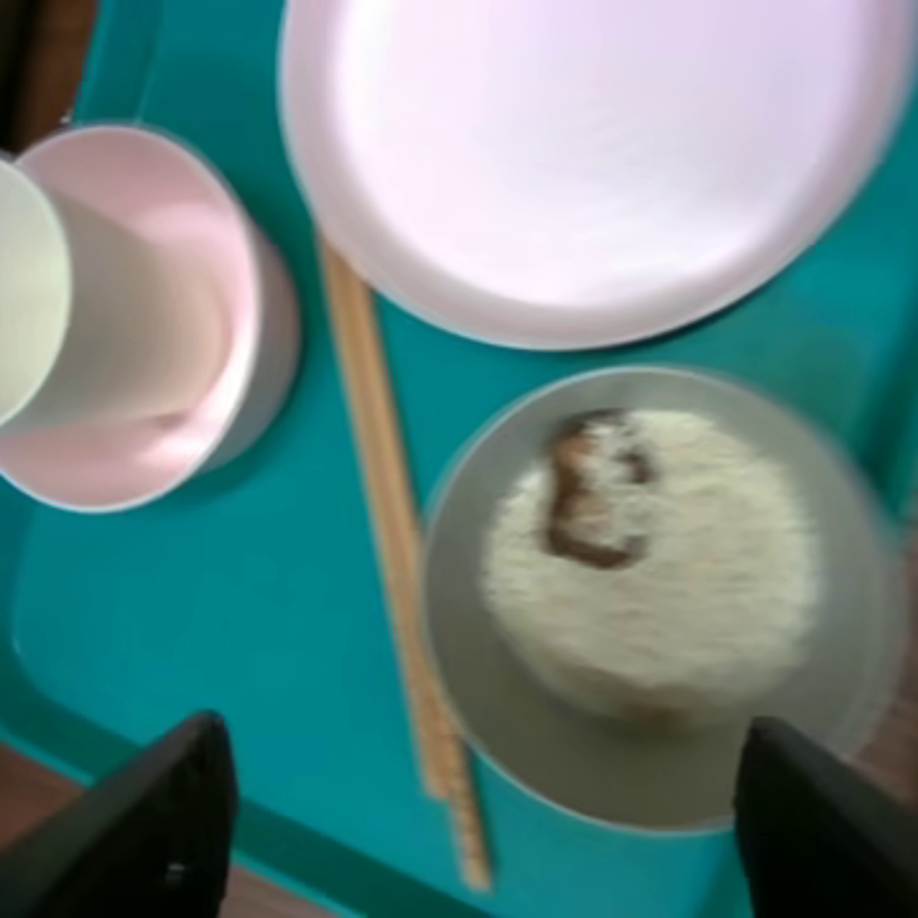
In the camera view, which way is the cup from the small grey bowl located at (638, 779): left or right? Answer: left
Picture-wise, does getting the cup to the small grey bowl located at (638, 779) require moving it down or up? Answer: down
